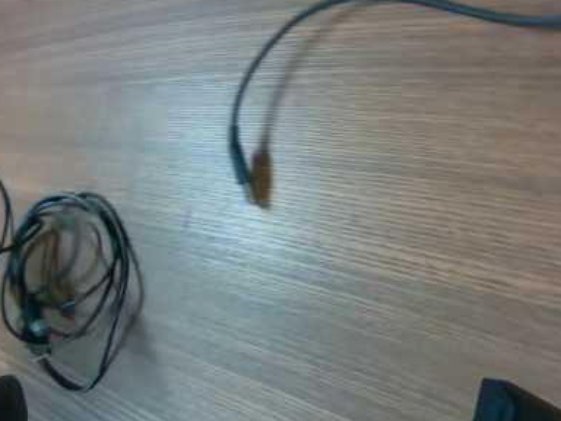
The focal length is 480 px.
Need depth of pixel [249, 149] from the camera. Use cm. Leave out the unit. 30.6
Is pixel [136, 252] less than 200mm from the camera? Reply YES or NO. NO.
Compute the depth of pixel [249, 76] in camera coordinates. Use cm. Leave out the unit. 31.5
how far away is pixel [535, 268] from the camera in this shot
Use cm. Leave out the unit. 22.4
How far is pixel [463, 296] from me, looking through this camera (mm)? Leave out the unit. 235
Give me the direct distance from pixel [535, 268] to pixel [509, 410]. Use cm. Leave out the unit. 15.8
